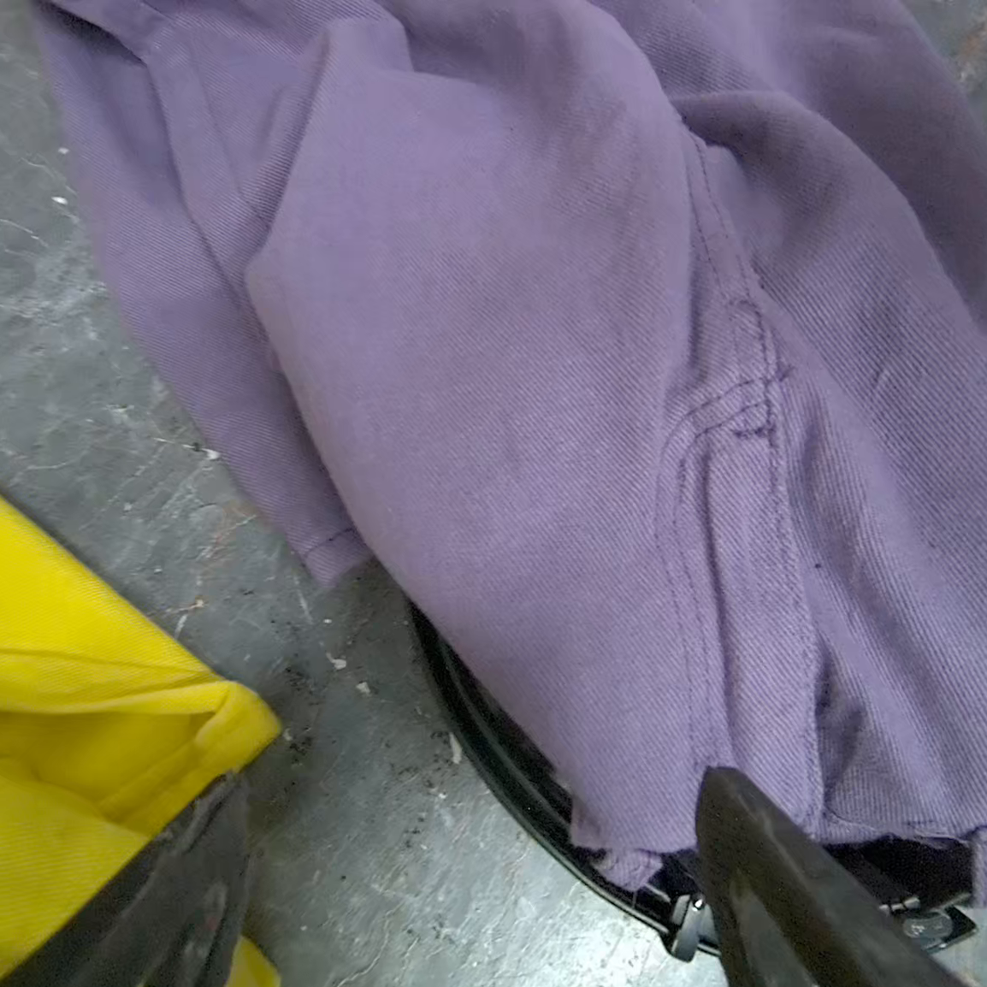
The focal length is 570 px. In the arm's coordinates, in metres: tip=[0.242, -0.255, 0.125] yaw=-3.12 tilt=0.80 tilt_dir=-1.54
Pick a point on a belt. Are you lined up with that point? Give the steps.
Belt: at (489, 757)
Going straight down, the gripper lands at: (476, 757)
Offset right in the image ≈ 0.004 m
Offset up in the image ≈ 0.000 m
Image right, in the arm's axes = (cos(yaw), sin(yaw)) = (cos(-3.12), sin(-3.12)) = (-1.000, -0.022)
Image up, in the arm's axes = (-sin(yaw), cos(yaw)) = (0.022, -1.000)
Move = offset right × image right + offset up × image up = 0.004 × (-1.000, -0.022) + 0.000 × (0.022, -1.000) = (-0.004, 0.000) m
Goal = tip + move = (0.242, -0.255) + (-0.004, 0.000) = (0.238, -0.255) m
Length of the move = √((-0.004)² + 0.000²) = 0.004 m
Lined up (within 0.02 m)? 0.004 < 0.02, so yes
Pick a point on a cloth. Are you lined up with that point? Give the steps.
Cloth: at (542, 356)
Going straight down, the gripper lands at: (476, 757)
Offset right in the image ≈ 0.019 m
Offset up in the image ≈ 0.102 m
Image right, in the arm's axes = (cos(yaw), sin(yaw)) = (cos(-3.12), sin(-3.12)) = (-1.000, -0.022)
Image up, in the arm's axes = (-sin(yaw), cos(yaw)) = (0.022, -1.000)
Move = offset right × image right + offset up × image up = 0.019 × (-1.000, -0.022) + 0.102 × (0.022, -1.000) = (-0.017, -0.102) m
Goal = tip + move = (0.242, -0.255) + (-0.017, -0.102) = (0.225, -0.357) m
Length of the move = √((-0.017)² + (-0.102)²) = 0.103 m
Lined up (within 0.02 m)? 0.103 ≥ 0.02, so no
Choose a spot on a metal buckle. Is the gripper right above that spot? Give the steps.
Metal buckle: at (691, 924)
Going straight down, the gripper lands at: (476, 757)
Offset right in the image ≈ 0.061 m
Offset up in the image ≈ -0.040 m
Image right, in the arm's axes = (cos(yaw), sin(yaw)) = (cos(-3.12), sin(-3.12)) = (-1.000, -0.022)
Image up, in the arm's axes = (-sin(yaw), cos(yaw)) = (0.022, -1.000)
Move = offset right × image right + offset up × image up = 0.061 × (-1.000, -0.022) + (-0.040) × (0.022, -1.000) = (-0.062, 0.039) m
Goal = tip + move = (0.242, -0.255) + (-0.062, 0.039) = (0.180, -0.216) m
Length of the move = √((-0.062)² + 0.039²) = 0.073 m
Lined up (within 0.02 m)? 0.073 ≥ 0.02, so no
